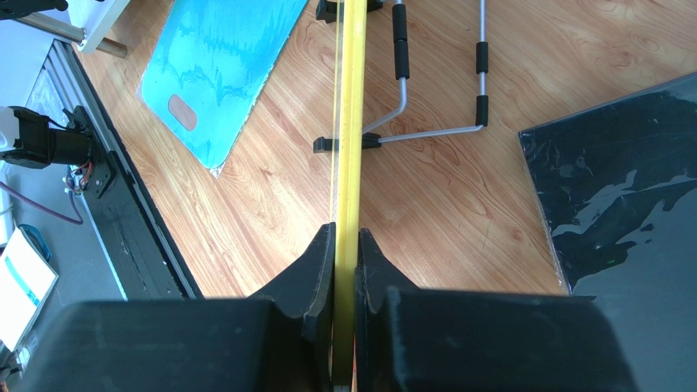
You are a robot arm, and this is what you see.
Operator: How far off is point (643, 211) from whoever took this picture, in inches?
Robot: Maybe 10.0 in.
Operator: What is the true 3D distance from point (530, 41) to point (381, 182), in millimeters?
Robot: approx 183 mm
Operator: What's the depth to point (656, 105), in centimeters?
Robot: Depth: 24.5 cm.
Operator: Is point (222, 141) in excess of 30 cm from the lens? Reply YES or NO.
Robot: YES
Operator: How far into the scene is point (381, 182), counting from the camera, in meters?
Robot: Roughly 0.368 m from the viewpoint.
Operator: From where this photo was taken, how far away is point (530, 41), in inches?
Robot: Close to 11.8 in.
